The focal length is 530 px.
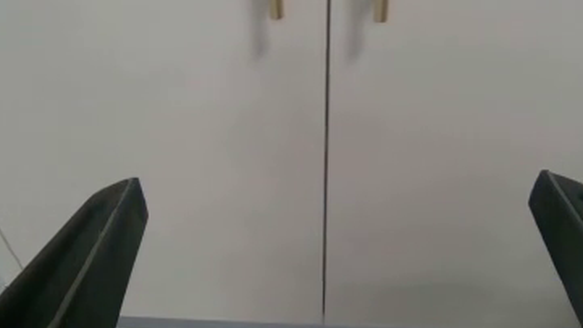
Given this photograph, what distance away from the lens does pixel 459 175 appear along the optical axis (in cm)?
51.5

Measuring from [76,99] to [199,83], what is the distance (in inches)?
4.51

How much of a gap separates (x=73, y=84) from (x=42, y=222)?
0.618 feet

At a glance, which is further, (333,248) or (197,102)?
(333,248)

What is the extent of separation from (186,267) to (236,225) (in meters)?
0.096

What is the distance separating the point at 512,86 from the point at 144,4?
12.14 inches

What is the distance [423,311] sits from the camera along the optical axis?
25.67 inches

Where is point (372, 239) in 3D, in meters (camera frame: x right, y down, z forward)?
(0.089, 0.083, 0.577)

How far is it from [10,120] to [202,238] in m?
0.220

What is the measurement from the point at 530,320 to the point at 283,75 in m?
0.460

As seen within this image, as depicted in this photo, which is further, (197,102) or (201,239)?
(201,239)

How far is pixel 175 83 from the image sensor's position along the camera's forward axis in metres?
0.468

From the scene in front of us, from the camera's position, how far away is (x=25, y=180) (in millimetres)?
547

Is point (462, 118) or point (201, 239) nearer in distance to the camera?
point (462, 118)

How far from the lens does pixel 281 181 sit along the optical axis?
20.89 inches

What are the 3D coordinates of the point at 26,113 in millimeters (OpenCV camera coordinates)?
(-242, -45, 496)

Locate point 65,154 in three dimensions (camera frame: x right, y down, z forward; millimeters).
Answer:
(-219, -9, 523)

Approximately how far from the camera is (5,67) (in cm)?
46.8

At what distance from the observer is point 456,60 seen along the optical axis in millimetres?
442

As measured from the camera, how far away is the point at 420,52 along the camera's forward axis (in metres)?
0.439

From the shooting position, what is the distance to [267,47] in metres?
0.443
